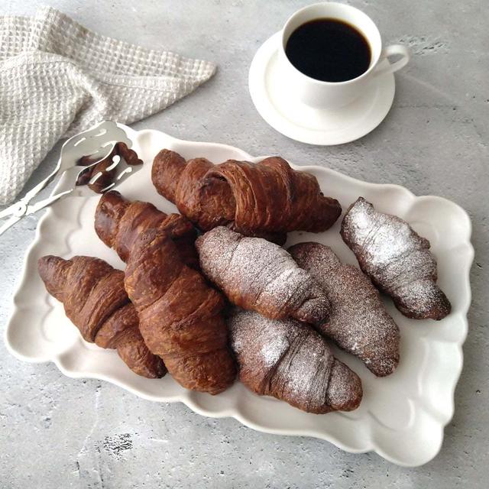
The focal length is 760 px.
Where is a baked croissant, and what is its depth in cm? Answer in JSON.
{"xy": [244, 195], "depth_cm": 62.1}
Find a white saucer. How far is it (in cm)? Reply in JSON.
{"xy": [309, 116], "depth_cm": 71.6}
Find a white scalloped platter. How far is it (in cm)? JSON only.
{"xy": [383, 403], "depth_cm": 63.6}
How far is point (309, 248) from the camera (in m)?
0.65
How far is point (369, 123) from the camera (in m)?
0.72
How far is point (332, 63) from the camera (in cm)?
66.8
